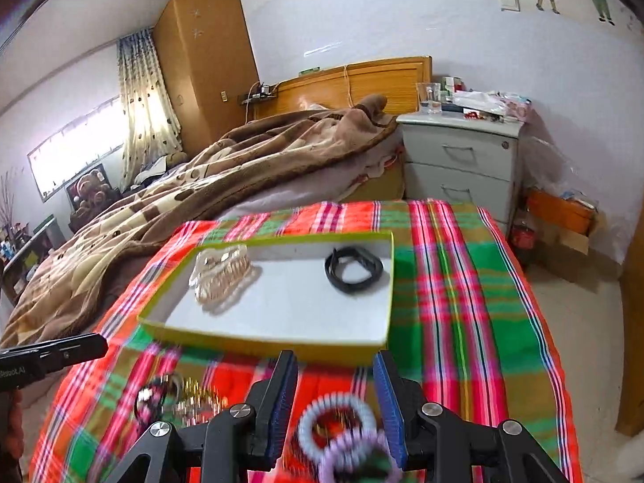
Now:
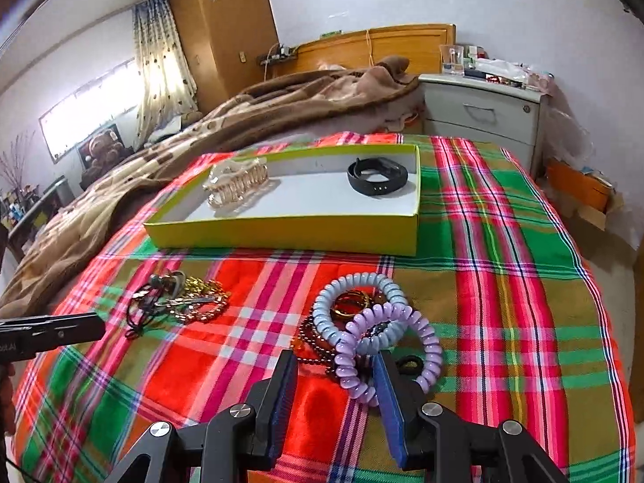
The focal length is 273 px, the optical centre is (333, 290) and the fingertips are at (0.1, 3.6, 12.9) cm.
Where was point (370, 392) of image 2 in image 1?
out of view
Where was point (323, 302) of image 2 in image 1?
[305, 423]
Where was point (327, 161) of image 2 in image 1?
[306, 249]
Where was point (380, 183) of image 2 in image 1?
[354, 284]
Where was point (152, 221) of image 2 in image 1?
[144, 316]
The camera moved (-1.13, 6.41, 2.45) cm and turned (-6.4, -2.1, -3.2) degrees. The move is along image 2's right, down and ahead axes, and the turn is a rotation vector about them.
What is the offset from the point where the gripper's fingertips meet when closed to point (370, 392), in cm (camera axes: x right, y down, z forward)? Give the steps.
Match in image 1: out of view, so can't triangulate
Estimated depth ≈ 12.0 cm
Right of the camera ≈ 1.7 cm
Down from the camera ≈ 4.7 cm
From the fingertips = (right, down, depth) - fingertips = (1.7, 4.7, 12.0) - (0.1, 3.6, 12.9) = (1.6, 1.1, -0.9) cm
Between the fingers? yes
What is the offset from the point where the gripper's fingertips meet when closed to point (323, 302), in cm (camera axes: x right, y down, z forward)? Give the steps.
Match in image 1: (305, 423)
Lens distortion: too large to triangulate
Estimated depth ≈ 15.0 cm
Right of the camera = (x - centre x) × depth / focal length = (323 - 333) × 15.0 / 273 = -0.5 cm
Down from the camera = (y - centre y) × depth / focal length = (302 - 290) × 15.0 / 273 = 0.7 cm
From the fingertips = (right, down, depth) - fingertips = (-0.5, 0.7, 15.0) - (0.1, 3.6, 12.9) = (-0.6, -2.9, 2.1) cm
Between the fingers? no
